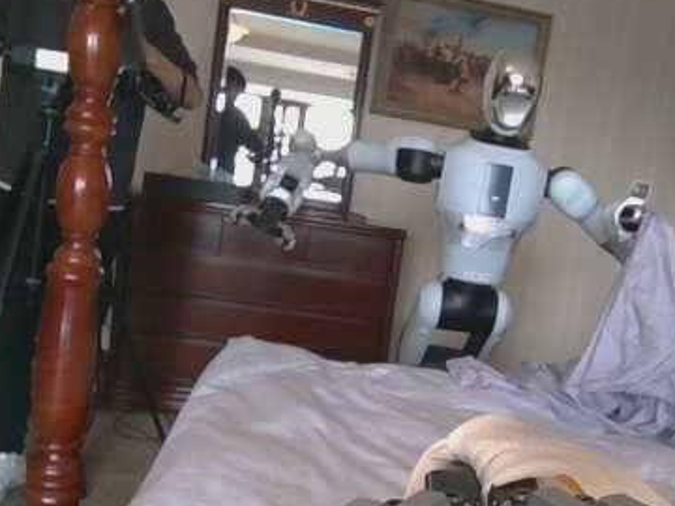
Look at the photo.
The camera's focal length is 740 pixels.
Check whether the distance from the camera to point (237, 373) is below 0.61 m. Nope
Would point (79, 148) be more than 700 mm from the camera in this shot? Yep
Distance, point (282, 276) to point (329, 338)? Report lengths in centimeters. 33.5 cm
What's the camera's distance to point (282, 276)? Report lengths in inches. 125.9 in
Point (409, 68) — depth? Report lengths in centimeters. 358.0 cm
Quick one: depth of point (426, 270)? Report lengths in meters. 3.688 m
